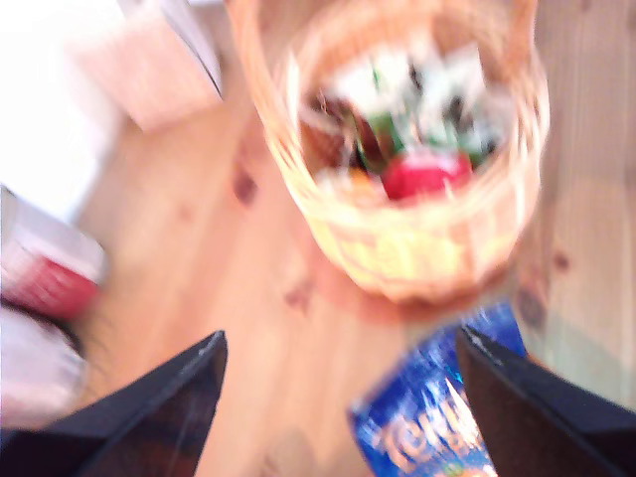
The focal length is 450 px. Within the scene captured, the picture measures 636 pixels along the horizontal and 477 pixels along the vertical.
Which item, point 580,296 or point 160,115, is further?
point 160,115

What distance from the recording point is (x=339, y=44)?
14.17 inches

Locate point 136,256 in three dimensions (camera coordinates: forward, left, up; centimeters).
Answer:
(46.3, 19.3, -1.3)

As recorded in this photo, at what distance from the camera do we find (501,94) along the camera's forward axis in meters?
0.301

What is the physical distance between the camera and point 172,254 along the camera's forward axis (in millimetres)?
450

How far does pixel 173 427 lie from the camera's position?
3.87 inches

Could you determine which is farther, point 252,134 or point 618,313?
point 252,134

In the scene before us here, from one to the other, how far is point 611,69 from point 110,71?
19.22 inches

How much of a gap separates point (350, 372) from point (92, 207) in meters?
0.360

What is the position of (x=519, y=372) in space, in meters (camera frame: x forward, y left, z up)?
(0.100, -0.043, -0.028)

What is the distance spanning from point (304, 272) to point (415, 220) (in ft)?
0.544

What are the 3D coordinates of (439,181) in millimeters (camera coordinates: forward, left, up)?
(267, -68, 37)

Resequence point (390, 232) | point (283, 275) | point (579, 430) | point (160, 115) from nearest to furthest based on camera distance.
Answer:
point (579, 430) → point (390, 232) → point (283, 275) → point (160, 115)

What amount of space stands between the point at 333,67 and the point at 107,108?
0.332 meters

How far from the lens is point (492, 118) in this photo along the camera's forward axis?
308 millimetres

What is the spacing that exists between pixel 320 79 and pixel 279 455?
29.4 centimetres

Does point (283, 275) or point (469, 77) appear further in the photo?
point (283, 275)

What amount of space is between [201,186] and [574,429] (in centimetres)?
44.8

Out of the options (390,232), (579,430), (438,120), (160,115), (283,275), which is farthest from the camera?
(160,115)

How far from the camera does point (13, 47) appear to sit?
440 millimetres

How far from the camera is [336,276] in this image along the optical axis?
0.386m

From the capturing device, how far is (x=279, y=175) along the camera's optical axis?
1.489ft

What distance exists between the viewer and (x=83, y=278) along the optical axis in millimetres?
441
